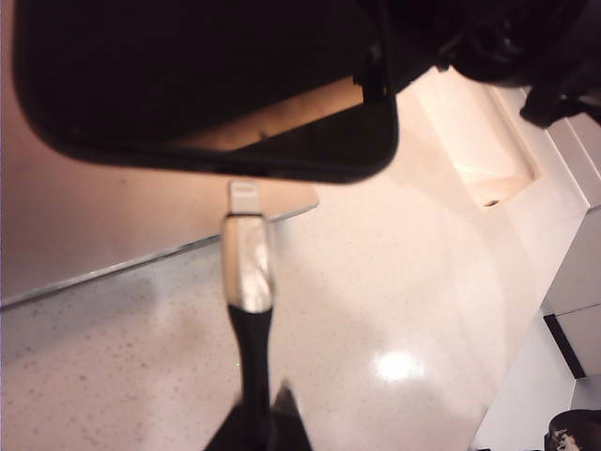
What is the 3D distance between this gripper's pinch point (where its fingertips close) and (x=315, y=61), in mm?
76

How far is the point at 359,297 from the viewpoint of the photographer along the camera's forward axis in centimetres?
29.3

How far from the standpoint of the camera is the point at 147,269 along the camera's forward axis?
0.640 ft

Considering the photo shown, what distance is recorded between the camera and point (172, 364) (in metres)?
0.18

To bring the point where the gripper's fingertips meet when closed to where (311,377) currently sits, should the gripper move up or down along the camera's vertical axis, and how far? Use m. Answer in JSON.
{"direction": "down", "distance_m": 0.045}

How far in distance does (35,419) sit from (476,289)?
1.264 ft

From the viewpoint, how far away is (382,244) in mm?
342

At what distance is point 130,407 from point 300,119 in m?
0.14

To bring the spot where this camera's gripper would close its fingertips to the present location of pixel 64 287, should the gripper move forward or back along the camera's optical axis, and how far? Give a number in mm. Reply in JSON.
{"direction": "forward", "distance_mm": 56}

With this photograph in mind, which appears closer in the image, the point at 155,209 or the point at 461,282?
the point at 155,209

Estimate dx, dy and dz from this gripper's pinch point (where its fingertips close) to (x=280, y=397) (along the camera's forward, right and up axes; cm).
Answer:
(12.1, -0.5, -4.9)

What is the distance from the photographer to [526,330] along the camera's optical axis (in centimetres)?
47.5

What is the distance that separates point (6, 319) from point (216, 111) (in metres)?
0.12

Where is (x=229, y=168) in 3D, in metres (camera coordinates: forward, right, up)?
(0.086, -0.016, 0.012)

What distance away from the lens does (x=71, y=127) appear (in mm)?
73

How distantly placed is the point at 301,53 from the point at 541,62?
94 mm

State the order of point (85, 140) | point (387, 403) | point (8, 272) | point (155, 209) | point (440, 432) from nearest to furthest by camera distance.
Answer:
point (85, 140) < point (8, 272) < point (155, 209) < point (387, 403) < point (440, 432)

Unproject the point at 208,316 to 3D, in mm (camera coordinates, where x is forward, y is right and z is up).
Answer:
(207, -48, -43)

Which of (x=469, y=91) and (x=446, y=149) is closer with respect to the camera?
(x=446, y=149)

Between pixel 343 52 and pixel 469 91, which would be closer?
pixel 343 52

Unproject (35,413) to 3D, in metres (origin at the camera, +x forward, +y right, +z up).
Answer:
(0.145, -0.093, -0.064)

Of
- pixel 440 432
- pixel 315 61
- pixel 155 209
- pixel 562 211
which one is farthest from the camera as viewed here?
pixel 562 211

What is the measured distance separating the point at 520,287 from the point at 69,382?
498 mm

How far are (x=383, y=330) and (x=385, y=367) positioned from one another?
0.03 meters

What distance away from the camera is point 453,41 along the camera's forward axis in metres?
0.15

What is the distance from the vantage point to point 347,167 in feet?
0.31

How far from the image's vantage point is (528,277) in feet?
1.81
